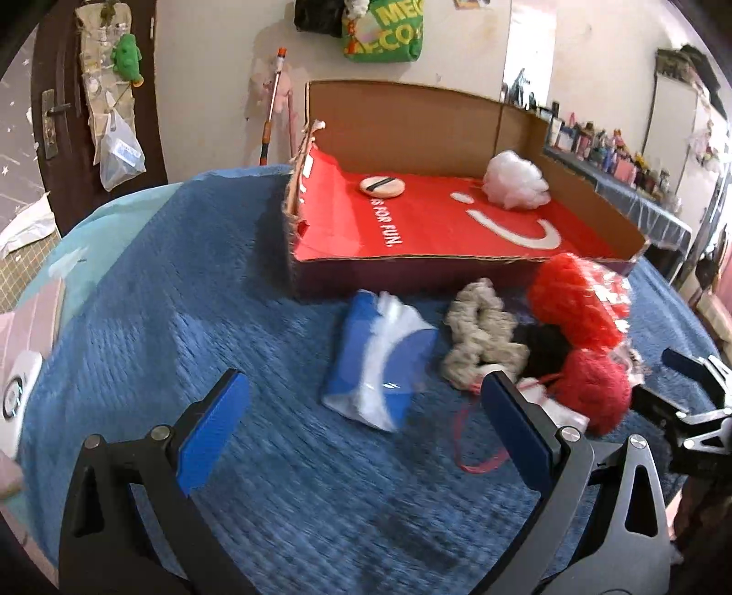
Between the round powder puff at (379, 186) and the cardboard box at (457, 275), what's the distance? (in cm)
Around 18.0 centimeters
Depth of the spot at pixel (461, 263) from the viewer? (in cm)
Around 16.7 centimeters
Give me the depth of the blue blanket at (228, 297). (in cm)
Around 17.9 centimeters
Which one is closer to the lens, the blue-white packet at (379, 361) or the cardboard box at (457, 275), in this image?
The blue-white packet
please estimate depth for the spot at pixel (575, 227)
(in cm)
Around 28.8 centimeters
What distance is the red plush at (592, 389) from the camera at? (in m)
Around 0.107 meters
